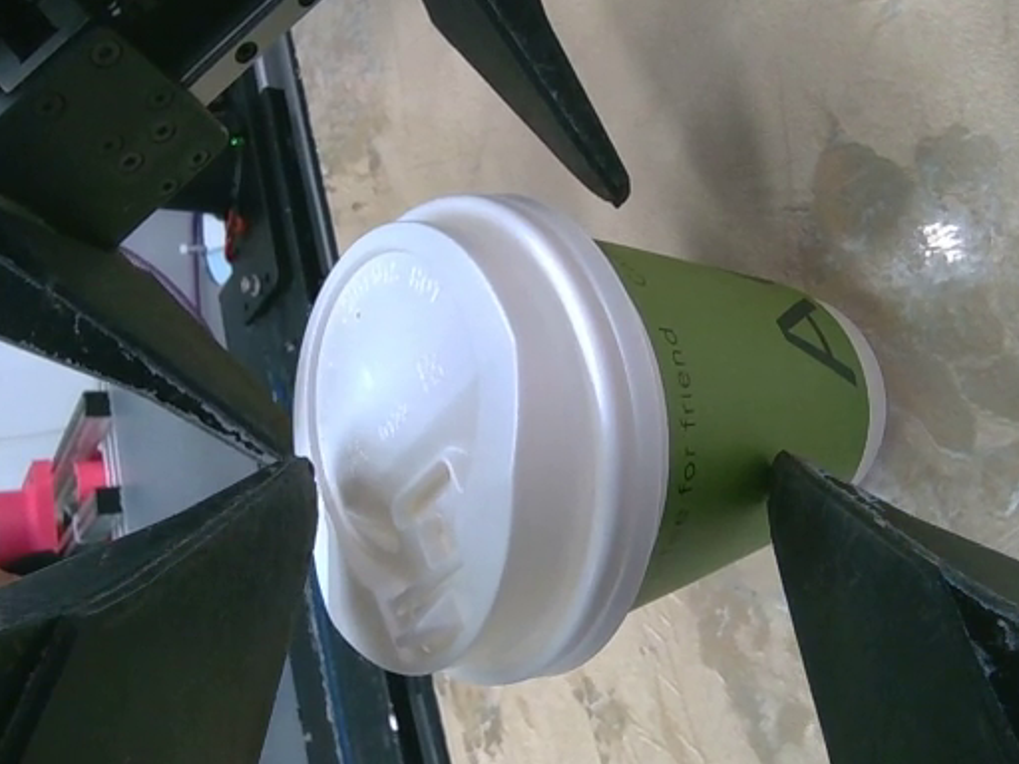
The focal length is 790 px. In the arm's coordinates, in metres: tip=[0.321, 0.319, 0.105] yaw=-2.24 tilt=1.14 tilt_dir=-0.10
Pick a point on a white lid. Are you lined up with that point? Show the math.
White lid: at (480, 406)
Spot straight below the gripper: (539, 472)
Error right in the image ≈ 0.021 m, ignoring height (the point only appears left of the landing spot because of the viewpoint)
Error up in the image ≈ 0.014 m
Image right, in the arm's axes = (cos(yaw), sin(yaw)) = (cos(-2.24), sin(-2.24)) = (-0.620, -0.784)
Image up, in the arm's axes = (-sin(yaw), cos(yaw)) = (0.784, -0.620)
Move = error right · image right + error up · image up = 0.021 · (-0.620, -0.784) + 0.014 · (0.784, -0.620) = (-0.002, -0.025) m
New position = tip + move = (0.321, 0.319) + (-0.002, -0.025) = (0.319, 0.294) m
Length of the move = √((-0.002)² + (-0.025)²) = 0.025 m
Lined up (within 0.02 m)? 0.025 ≥ 0.02, so no
